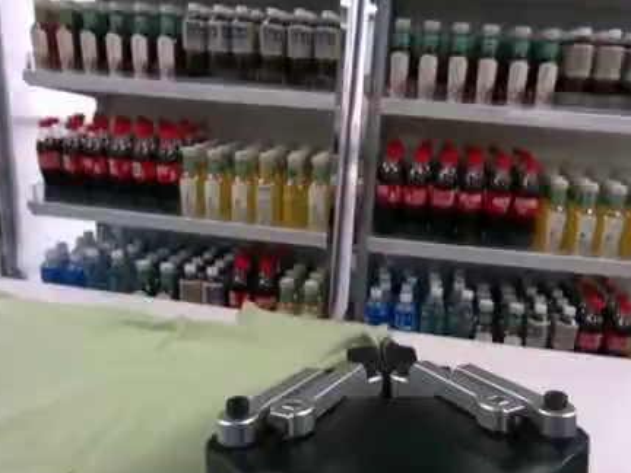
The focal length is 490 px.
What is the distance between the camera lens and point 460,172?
4.150 feet

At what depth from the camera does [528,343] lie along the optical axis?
48.81 inches

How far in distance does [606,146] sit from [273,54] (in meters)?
1.032

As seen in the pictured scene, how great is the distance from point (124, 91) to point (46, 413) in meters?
1.146

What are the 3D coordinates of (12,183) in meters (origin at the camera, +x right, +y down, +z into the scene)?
(-1.299, -0.227, 2.243)

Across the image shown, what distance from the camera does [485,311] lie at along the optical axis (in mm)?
1249

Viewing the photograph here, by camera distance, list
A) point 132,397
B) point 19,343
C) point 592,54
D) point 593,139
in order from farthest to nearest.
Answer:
1. point 593,139
2. point 592,54
3. point 19,343
4. point 132,397

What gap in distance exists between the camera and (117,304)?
0.632 m

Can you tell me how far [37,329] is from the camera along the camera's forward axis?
548 mm

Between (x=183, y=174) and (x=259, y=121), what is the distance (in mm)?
342

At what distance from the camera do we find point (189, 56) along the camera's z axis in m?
1.368

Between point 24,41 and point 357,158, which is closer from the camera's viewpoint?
point 357,158

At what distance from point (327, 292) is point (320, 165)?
340mm

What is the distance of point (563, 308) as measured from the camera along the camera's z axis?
4.094 feet

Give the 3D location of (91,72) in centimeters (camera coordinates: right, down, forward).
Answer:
(-61.8, -45.6, 143.3)

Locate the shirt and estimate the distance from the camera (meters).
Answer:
(72, 384), 0.455 meters

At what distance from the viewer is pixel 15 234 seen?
2.290 meters
